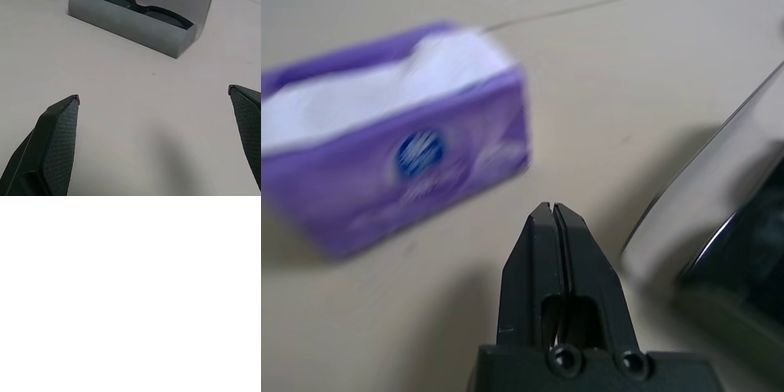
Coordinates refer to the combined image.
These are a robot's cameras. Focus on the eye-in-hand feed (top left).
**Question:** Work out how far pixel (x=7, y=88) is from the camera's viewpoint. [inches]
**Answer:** Around 8.5 in.

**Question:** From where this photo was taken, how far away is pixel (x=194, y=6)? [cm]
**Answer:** It's roughly 33.8 cm from the lens.

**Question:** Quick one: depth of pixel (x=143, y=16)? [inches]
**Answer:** Close to 12.1 in.

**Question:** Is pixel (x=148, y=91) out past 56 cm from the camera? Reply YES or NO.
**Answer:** NO.

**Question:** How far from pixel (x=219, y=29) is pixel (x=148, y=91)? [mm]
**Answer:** 218 mm

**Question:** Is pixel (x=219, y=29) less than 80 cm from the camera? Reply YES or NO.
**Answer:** YES.

